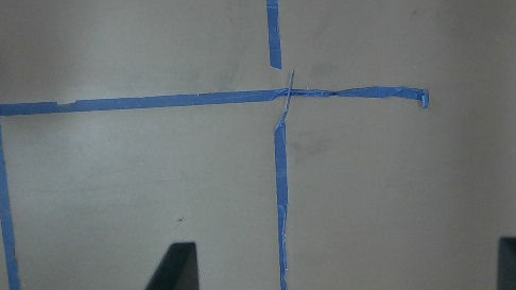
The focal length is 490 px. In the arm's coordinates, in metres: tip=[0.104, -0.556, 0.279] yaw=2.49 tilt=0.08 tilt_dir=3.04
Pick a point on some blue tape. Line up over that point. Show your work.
Blue tape: at (271, 37)
Going straight down, the gripper lands at: (302, 119)
Offset right in the image ≈ -0.026 m
Offset up in the image ≈ 0.073 m
Image right, in the arm's axes = (cos(yaw), sin(yaw)) = (cos(2.49), sin(2.49)) = (-0.795, 0.606)
Image up, in the arm's axes = (-sin(yaw), cos(yaw)) = (-0.606, -0.795)
Move = offset right × image right + offset up × image up = -0.026 × (-0.795, 0.606) + 0.073 × (-0.606, -0.795) = (-0.024, -0.074) m
Goal = tip + move = (0.104, -0.556) + (-0.024, -0.074) = (0.080, -0.630) m
Length of the move = √((-0.024)² + (-0.074)²) = 0.078 m
Lined up to begin with (within 0.02 m)? 0.078 ≥ 0.02, so no
